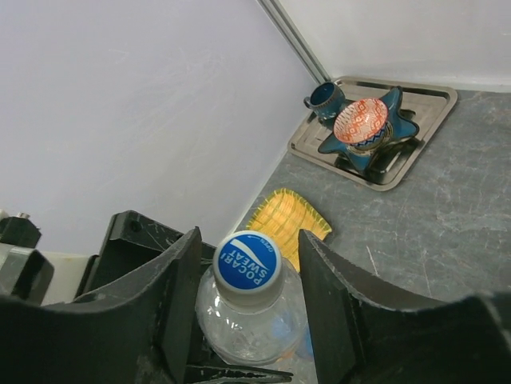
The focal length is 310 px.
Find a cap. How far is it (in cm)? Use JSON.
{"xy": [247, 259], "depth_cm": 12.9}
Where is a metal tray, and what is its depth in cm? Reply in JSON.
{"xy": [426, 104], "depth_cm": 65.0}
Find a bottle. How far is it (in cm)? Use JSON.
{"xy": [251, 304], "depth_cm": 13.1}
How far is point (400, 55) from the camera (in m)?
0.68
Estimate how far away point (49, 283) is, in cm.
17.7
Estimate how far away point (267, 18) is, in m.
0.79
